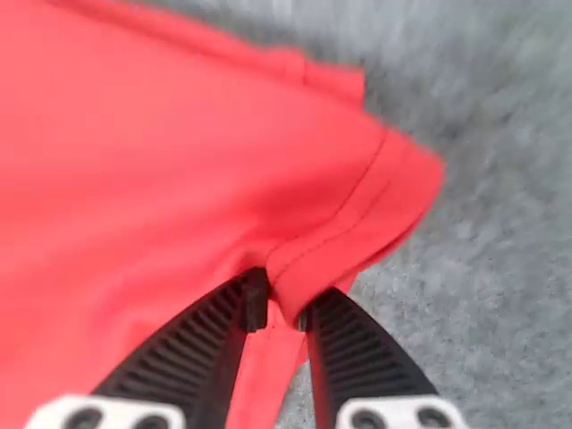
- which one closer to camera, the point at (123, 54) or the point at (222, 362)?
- the point at (222, 362)
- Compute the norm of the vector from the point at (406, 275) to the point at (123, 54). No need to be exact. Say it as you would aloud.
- twelve centimetres
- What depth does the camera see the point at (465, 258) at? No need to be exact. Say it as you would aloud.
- fifteen centimetres
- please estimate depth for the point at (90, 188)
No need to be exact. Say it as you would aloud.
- thirteen centimetres
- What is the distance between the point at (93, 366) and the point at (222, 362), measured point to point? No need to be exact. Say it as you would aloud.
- nine centimetres
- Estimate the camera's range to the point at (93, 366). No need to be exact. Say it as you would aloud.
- sixteen centimetres
